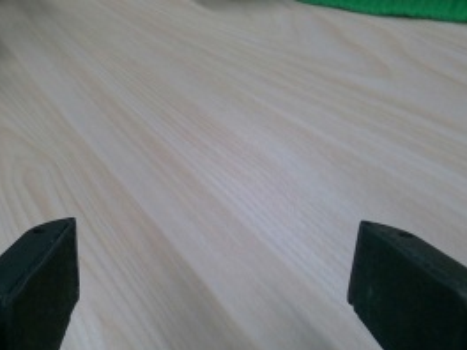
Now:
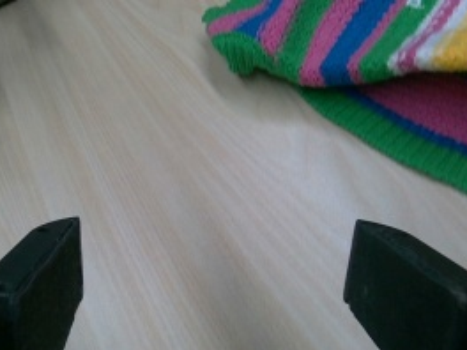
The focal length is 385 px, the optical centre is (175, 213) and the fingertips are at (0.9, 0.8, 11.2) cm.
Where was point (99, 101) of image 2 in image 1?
[101, 36]
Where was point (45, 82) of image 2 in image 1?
[47, 35]
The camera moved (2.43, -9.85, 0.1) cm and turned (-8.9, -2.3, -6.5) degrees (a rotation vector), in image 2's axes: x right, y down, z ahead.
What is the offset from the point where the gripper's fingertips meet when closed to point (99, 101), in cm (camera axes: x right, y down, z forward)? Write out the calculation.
Same point in image 1: (101, 36)
Lens distortion: small
With the camera's turn undone = (101, 36) rotated by (8.9, 2.3, 6.5) degrees = (137, -48)
Shift in y = -48 - 101 = -149 px
Pixels from centre = -48 - 213 = -261 px
Depth = (focal length * move down - pixels from centre * move ahead) / shift = (385 * (-9.85) - (-261) * 0.1) / (-149) = (-3792.25 - (-26.1)) / (-149) = -3766.15 / (-149) = 25.3 cm
Right of the camera = (x - centre x) * depth / focal length = (99 - 175) * 25.3 / 385 = -5.0 cm
Down from the camera = (y - centre y) * depth / focal length = (101 - 213) * 25.3 / 385 = -7.4 cm
From the fingertips = (right, down, depth) - fingertips = (-5.0, -7.4, 25.3) - (0.9, 0.8, 11.2) = (-5.9, -8.2, 14.1) cm
Between the fingers? no
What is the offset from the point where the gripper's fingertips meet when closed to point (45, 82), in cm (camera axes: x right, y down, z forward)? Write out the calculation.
Same point in image 1: (47, 35)
Lens distortion: small
With the camera's turn undone = (47, 35) rotated by (8.9, 2.3, 6.5) degrees = (79, -55)
Shift in y = -55 - 82 = -137 px
Pixels from centre = -55 - 213 = -268 px
Depth = (focal length * move down - pixels from centre * move ahead) / shift = (385 * (-9.85) - (-268) * 0.1) / (-137) = (-3792.25 - (-26.8)) / (-137) = -3765.45 / (-137) = 27.5 cm
Right of the camera = (x - centre x) * depth / focal length = (45 - 175) * 27.5 / 385 = -9.3 cm
Down from the camera = (y - centre y) * depth / focal length = (82 - 213) * 27.5 / 385 = -9.4 cm
From the fingertips = (right, down, depth) - fingertips = (-9.3, -9.4, 27.5) - (0.9, 0.8, 11.2) = (-10.2, -10.2, 16.3) cm
Between the fingers? no
